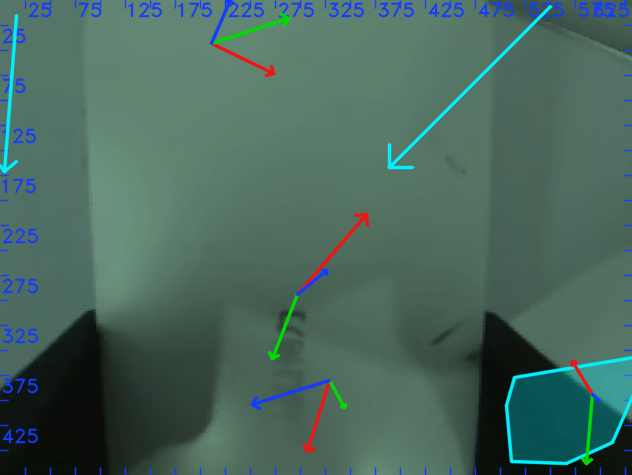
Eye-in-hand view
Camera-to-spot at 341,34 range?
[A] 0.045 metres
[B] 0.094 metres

B

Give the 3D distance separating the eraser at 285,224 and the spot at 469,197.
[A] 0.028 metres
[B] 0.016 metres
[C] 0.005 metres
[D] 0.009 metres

A

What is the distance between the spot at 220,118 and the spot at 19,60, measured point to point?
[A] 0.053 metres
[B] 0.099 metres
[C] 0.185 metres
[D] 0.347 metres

A

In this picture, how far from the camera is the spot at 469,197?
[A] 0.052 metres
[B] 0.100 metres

B

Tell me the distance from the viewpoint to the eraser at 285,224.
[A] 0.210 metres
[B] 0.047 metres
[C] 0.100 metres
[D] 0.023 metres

C

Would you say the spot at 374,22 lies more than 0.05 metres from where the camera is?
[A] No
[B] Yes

B

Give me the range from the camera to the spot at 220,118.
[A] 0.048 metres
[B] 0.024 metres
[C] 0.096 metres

C

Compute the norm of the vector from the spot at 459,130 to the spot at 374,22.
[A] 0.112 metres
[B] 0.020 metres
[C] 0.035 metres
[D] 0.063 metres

B

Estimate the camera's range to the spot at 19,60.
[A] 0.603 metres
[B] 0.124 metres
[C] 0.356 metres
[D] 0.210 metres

B

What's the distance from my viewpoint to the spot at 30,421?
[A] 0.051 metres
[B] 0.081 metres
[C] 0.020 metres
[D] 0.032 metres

B

